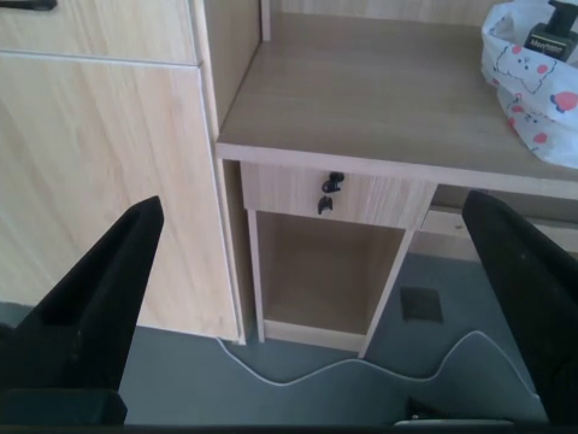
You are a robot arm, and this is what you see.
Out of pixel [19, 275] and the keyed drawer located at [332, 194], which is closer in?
the keyed drawer located at [332, 194]
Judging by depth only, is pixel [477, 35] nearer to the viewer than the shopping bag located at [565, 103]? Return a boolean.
false
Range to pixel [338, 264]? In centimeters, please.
approx. 108.5 centimeters
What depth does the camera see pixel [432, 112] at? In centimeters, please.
approx. 61.7 centimeters
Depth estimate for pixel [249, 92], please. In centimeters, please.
approx. 63.7 centimeters
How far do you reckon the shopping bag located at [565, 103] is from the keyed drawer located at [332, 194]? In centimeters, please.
approx. 31.7 centimeters
